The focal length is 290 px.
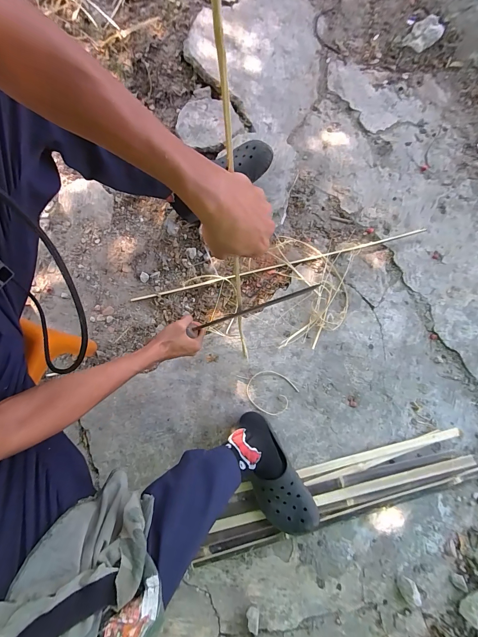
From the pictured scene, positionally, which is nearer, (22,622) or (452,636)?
(22,622)

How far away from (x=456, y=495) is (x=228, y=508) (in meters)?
0.599

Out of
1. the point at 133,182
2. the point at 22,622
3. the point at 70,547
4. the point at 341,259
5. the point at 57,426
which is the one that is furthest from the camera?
the point at 341,259

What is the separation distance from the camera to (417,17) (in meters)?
1.146

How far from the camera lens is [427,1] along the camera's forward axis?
115.3 centimetres

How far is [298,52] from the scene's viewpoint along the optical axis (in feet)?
3.445

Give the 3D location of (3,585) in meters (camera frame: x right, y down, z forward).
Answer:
(-0.283, 0.320, 0.295)

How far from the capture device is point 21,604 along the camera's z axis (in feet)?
0.893

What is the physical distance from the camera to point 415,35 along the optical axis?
43.16 inches

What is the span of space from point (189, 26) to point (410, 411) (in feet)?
4.519

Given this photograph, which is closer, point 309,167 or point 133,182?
point 133,182

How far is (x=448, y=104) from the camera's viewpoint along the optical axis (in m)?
1.096

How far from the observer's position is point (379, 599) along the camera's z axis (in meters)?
0.733

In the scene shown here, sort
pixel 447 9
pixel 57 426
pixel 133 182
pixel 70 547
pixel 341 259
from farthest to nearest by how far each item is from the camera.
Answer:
pixel 447 9, pixel 341 259, pixel 133 182, pixel 57 426, pixel 70 547

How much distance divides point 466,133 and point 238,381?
1.112 metres

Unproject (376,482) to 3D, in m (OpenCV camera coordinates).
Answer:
(0.339, 0.424, 0.769)

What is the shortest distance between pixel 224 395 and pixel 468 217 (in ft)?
3.057

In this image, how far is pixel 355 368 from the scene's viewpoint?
840 millimetres

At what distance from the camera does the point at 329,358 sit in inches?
32.72

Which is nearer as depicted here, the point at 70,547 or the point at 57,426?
the point at 70,547

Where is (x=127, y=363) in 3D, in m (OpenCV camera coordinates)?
(-0.207, 0.084, 0.493)

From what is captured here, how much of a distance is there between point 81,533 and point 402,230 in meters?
1.080

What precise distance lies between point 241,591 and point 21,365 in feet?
2.403
